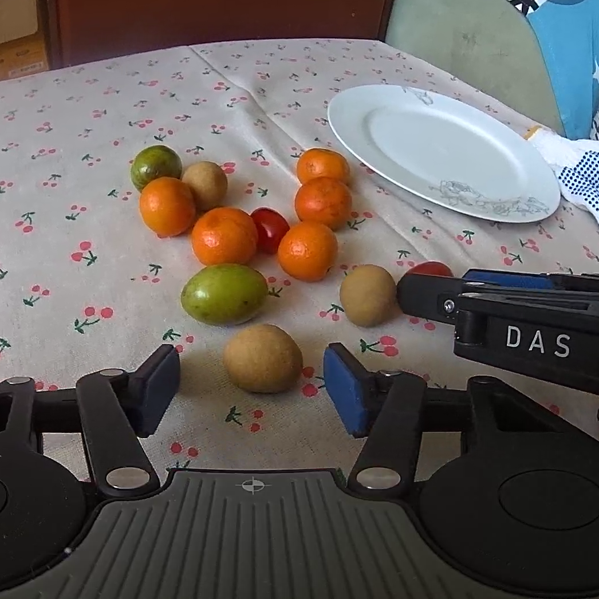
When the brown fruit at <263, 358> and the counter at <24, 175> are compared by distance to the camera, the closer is the brown fruit.
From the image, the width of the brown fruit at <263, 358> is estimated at 3.0 cm.
